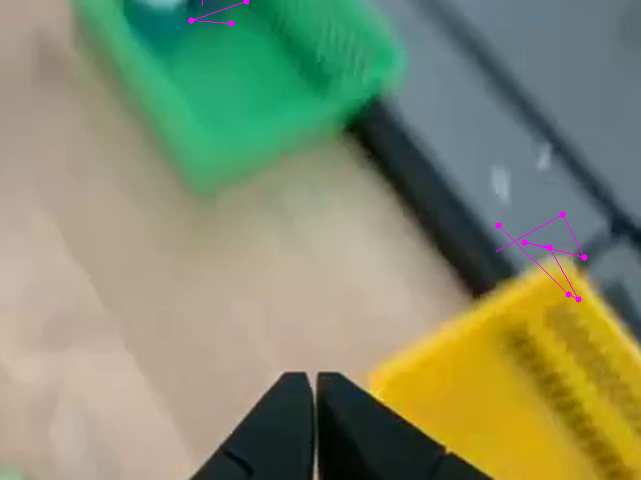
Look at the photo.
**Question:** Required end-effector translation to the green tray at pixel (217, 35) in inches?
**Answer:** About 1.1 inches left, 2.6 inches up and 10.7 inches forward.

